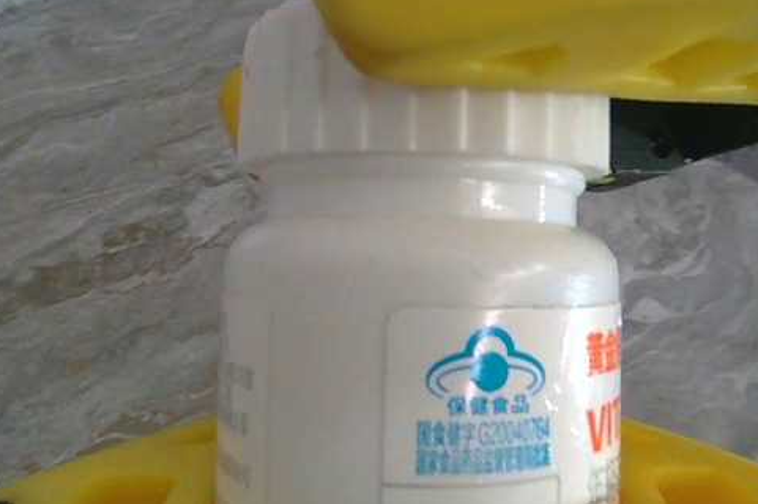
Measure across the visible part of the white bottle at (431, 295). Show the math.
Actual size ≈ 4.1 cm
Endpoints: (225, 293), (617, 298)
Size in pixels = √((617 - 225)² + (298 - 293)²) = 392 px
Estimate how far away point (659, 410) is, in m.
0.364
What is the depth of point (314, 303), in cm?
5.6
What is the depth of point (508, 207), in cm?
6.1
